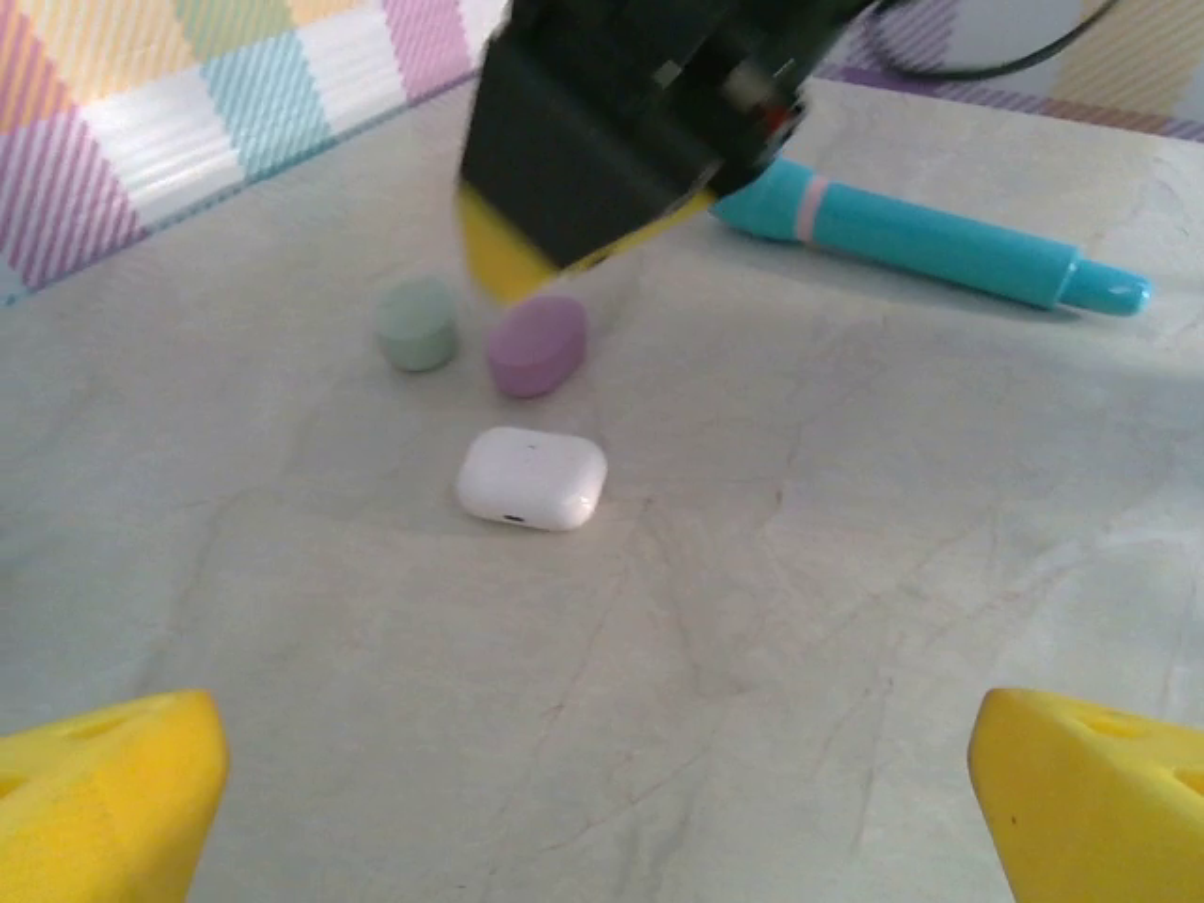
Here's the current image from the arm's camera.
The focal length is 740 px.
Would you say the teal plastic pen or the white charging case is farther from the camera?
teal plastic pen
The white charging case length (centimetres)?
5.7
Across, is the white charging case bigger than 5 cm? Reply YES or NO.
NO.
